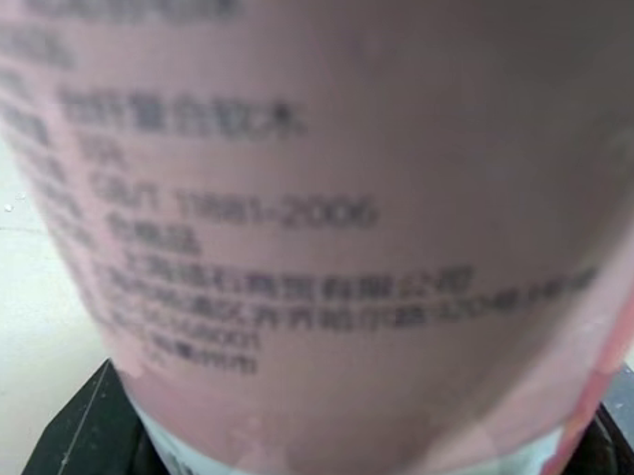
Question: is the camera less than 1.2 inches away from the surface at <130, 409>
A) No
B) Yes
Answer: A

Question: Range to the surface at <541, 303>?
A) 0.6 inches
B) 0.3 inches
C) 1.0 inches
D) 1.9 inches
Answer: D

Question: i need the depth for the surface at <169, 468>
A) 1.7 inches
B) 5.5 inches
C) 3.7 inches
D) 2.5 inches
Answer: D

